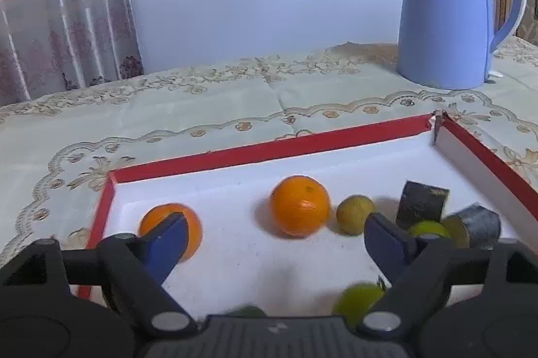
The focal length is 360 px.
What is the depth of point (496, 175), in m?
0.258
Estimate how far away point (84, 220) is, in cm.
27.8
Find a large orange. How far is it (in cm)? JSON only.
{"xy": [299, 205], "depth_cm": 23.6}
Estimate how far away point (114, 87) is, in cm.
56.2
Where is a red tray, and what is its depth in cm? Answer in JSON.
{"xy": [500, 171], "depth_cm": 25.4}
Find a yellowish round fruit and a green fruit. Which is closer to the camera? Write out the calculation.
Yellowish round fruit: at (355, 213), depth ≈ 24.1 cm
Green fruit: at (358, 300), depth ≈ 16.7 cm
Depths: 16.7 < 24.1
Closer: green fruit
